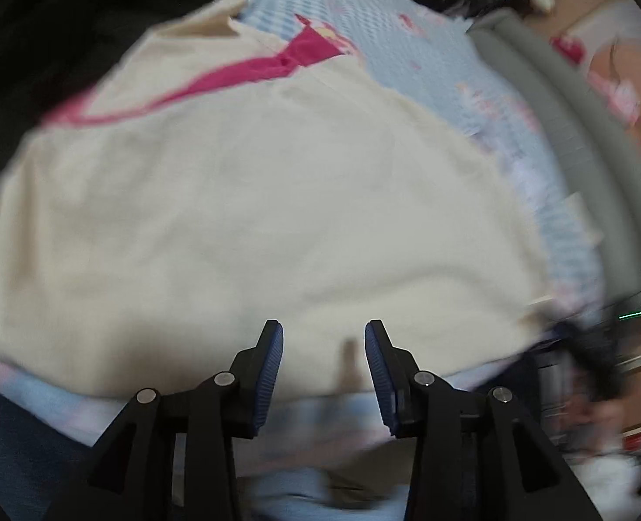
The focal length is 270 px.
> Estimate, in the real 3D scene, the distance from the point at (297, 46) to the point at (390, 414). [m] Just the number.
0.280
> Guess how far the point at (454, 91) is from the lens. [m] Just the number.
0.521
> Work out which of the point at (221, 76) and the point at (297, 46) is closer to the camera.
point at (221, 76)
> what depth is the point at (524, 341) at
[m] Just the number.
0.242
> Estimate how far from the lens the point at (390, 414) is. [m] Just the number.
0.072
